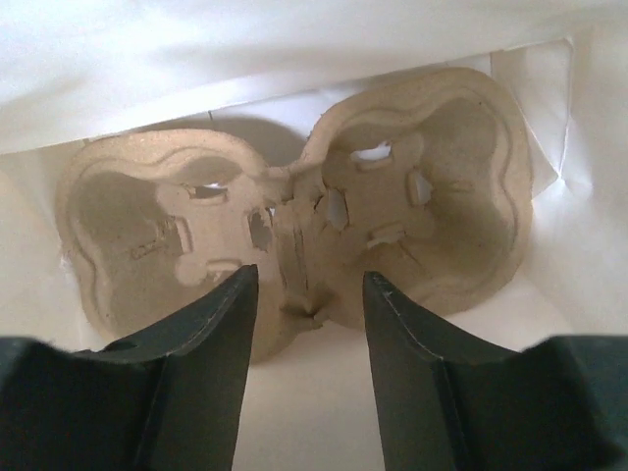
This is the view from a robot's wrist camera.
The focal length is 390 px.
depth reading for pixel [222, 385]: 9.8 centimetres
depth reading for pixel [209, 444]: 8.8 centimetres
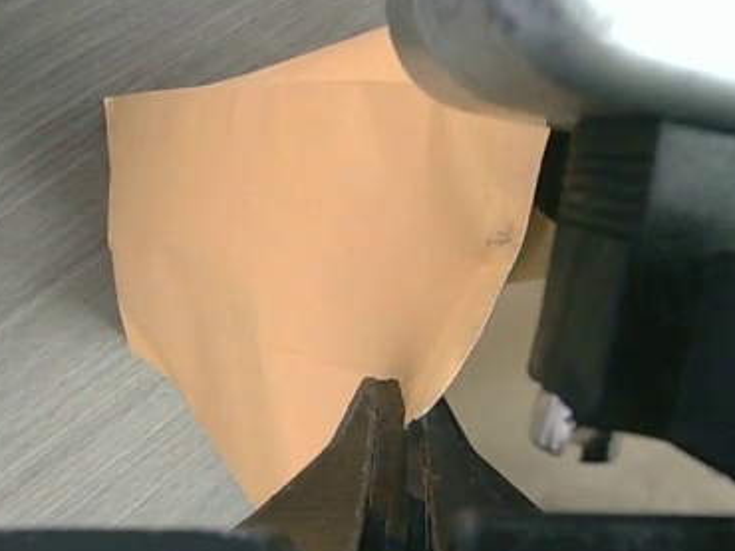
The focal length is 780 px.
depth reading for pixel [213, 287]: 22.5 centimetres
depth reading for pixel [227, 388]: 22.0 centimetres
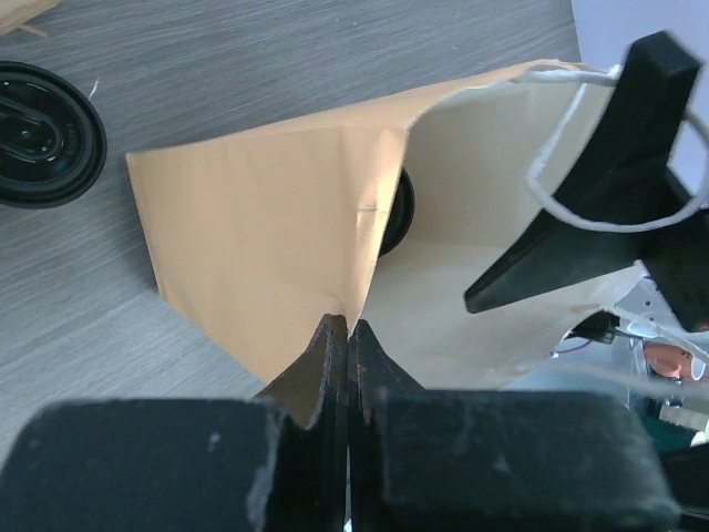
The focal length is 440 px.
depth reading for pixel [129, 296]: 33.8 centimetres
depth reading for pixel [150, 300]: 34.7 centimetres
